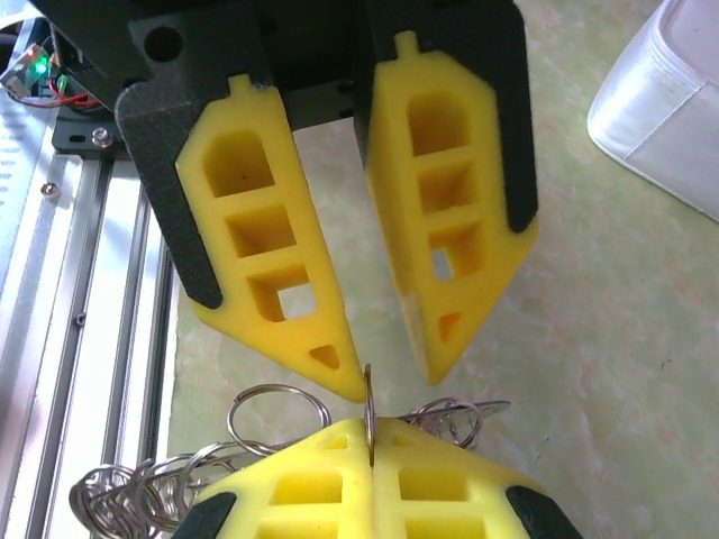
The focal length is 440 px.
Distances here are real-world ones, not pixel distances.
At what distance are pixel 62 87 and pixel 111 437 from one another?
0.26 metres

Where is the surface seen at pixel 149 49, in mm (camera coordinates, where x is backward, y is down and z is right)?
(-73, -37, -36)

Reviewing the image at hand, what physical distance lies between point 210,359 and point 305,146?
0.18 metres

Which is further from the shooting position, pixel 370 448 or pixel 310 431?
pixel 310 431

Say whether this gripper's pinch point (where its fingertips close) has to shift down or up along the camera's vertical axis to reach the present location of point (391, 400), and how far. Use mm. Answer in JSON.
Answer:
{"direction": "down", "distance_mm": 44}

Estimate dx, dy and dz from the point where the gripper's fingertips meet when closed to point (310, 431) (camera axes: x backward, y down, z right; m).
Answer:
(-0.162, 0.058, -0.032)

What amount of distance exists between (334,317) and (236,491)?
1.29 inches

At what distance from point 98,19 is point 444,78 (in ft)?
0.19

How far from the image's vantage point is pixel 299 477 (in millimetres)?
72

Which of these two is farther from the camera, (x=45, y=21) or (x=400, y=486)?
(x=45, y=21)

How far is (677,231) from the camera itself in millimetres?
364

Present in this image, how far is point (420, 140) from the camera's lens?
8.9 centimetres

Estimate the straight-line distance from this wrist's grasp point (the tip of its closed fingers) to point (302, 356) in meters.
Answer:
0.03

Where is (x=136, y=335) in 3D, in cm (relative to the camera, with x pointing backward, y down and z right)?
(-26.6, 4.0, -13.8)

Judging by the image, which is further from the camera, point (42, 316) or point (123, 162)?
point (123, 162)

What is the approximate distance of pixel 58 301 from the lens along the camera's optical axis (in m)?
0.27

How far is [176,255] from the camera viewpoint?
0.08 m

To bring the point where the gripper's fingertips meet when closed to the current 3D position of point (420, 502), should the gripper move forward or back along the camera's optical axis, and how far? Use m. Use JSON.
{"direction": "back", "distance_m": 0.032}

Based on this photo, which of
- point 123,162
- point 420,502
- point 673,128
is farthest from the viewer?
point 673,128

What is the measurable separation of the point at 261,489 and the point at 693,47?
0.41 metres

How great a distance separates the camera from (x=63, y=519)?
222 millimetres

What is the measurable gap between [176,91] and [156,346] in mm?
228

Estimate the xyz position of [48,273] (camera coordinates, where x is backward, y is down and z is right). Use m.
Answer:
(-0.272, 0.002, -0.197)

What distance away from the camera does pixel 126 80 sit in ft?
0.29

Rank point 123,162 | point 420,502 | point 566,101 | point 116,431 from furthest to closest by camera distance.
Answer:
point 566,101 > point 123,162 > point 116,431 > point 420,502

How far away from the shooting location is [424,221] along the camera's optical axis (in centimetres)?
8.0

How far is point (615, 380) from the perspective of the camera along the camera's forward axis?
298 millimetres
